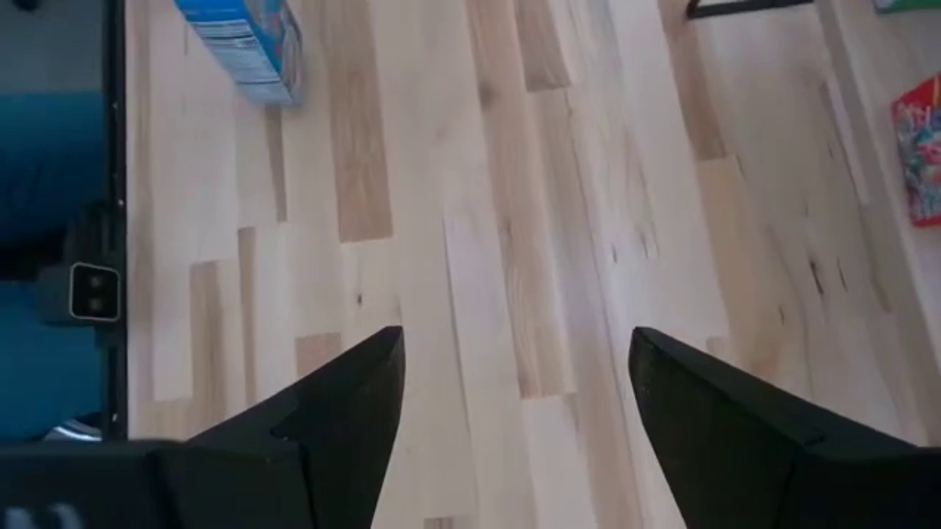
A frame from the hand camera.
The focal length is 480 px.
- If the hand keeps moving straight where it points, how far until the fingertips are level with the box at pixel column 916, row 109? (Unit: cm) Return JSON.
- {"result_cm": 16.2}
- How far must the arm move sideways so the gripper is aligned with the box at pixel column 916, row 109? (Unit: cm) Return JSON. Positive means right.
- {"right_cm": 21.6}
